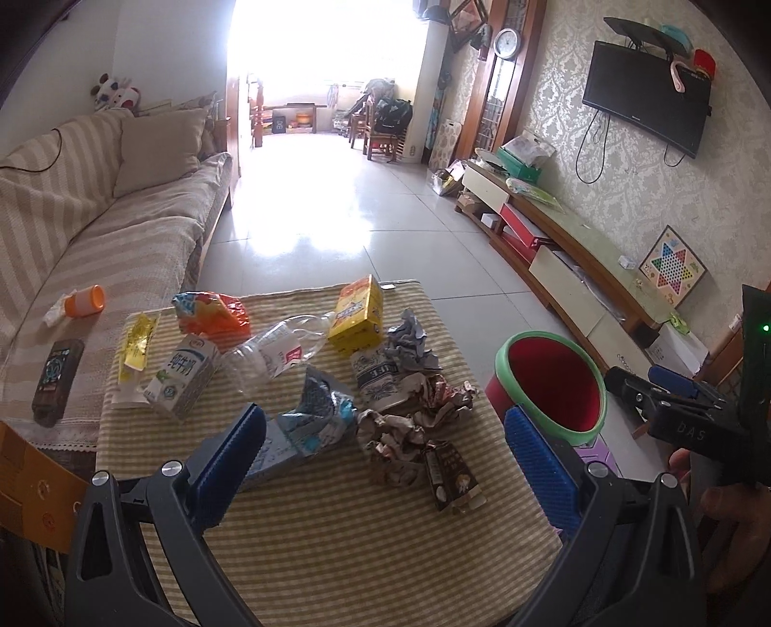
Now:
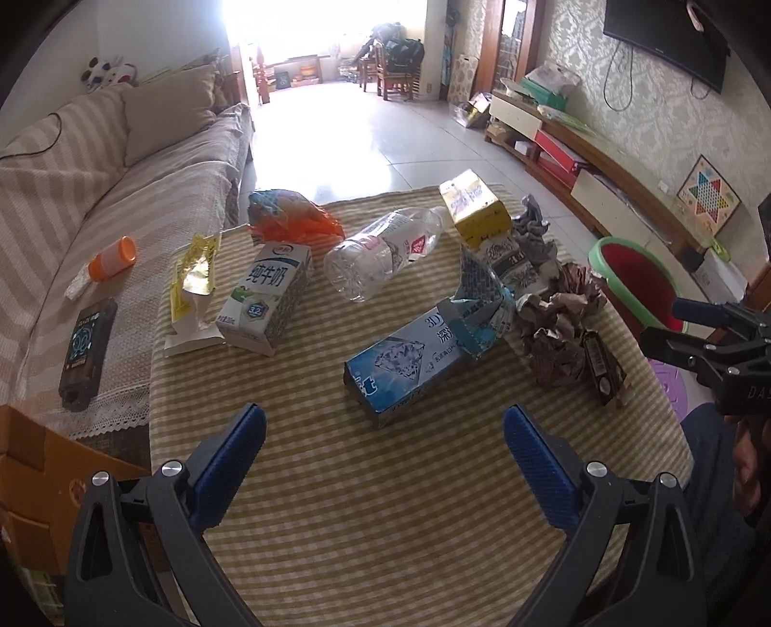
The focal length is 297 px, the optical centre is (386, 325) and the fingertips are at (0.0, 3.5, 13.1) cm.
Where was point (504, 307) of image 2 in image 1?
[331, 424]
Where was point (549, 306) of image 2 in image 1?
[382, 424]
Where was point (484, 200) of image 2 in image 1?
[355, 319]
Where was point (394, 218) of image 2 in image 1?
[278, 330]
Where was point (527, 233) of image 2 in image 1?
[399, 346]
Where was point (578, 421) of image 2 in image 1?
[413, 518]
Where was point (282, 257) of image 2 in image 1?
[194, 350]
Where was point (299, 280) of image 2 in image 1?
[205, 371]
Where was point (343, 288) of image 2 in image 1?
[235, 382]
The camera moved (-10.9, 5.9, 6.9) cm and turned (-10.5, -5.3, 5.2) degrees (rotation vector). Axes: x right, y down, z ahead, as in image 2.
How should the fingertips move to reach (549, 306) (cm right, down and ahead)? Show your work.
Match in image 1: (382, 424)
Lens distortion: too large to triangulate
Depth by eye ≈ 22.3 cm
Right of the camera ≈ 13.8 cm
Down from the camera ≈ -1.6 cm
Offset = (right, down, depth) − fingertips = (13.8, -1.6, 22.3) − (0.0, 3.5, 13.1) = (13.8, -5.1, 9.2) cm
If I closed now, would that point be between the fingertips? no
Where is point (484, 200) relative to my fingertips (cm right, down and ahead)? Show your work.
Match in image 1: (355, 319)
Lens distortion: too large to triangulate
Depth by eye ≈ 27.9 cm
Right of the camera ≈ 10.3 cm
Down from the camera ≈ -13.0 cm
Offset = (right, down, depth) − fingertips = (10.3, -13.0, 27.9) − (0.0, 3.5, 13.1) = (10.3, -16.5, 14.8) cm
If I closed now, would that point be between the fingertips? no
